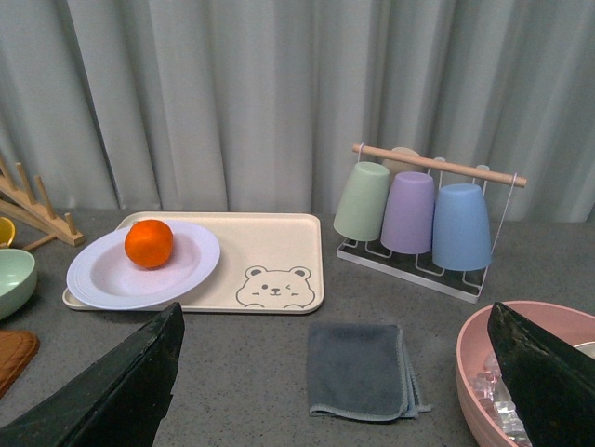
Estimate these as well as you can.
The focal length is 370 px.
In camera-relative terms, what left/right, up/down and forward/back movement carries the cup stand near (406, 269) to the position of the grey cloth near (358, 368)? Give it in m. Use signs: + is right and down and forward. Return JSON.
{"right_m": -0.106, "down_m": 0.098, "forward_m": -0.167}
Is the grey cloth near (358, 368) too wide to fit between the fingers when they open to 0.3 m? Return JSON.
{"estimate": false}
